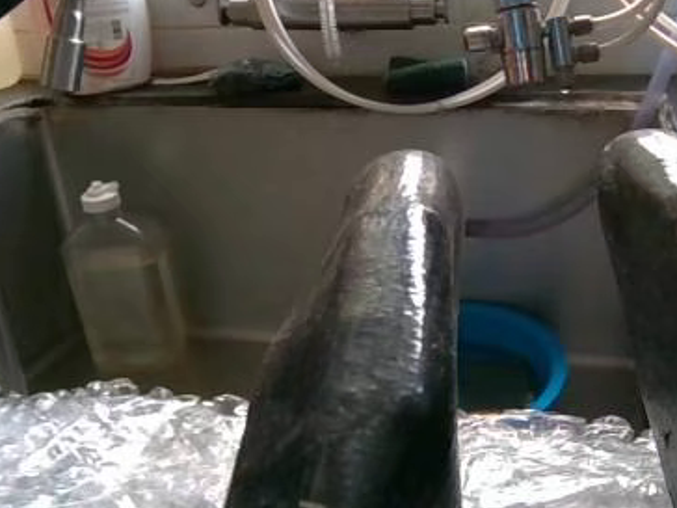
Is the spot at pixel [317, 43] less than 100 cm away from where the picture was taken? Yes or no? Yes.
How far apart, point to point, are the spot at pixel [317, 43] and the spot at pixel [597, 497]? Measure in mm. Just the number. 487
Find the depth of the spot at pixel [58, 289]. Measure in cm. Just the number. 69.0
